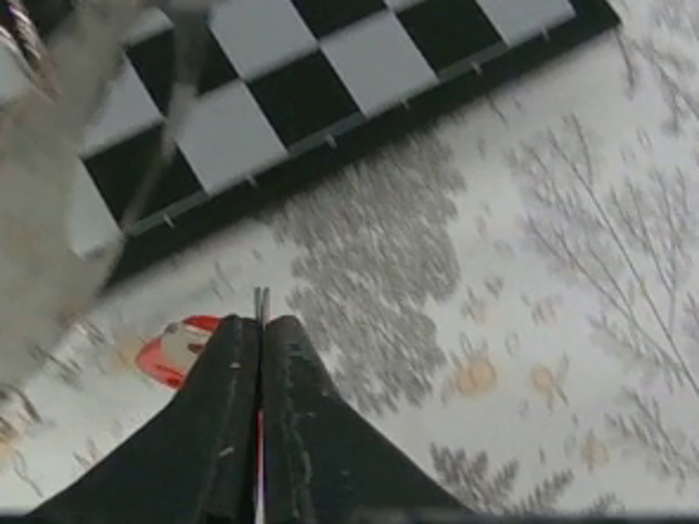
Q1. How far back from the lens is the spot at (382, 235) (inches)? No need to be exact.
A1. Roughly 16 inches.

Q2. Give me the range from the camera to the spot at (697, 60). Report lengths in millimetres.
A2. I'd estimate 467 millimetres.

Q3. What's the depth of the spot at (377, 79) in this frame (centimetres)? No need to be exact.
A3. That's 41 centimetres.

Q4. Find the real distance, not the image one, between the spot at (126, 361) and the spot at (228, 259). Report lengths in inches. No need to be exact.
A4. approx 2 inches

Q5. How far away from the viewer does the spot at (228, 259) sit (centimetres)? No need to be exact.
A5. The depth is 40 centimetres.

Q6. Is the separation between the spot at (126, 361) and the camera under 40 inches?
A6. Yes

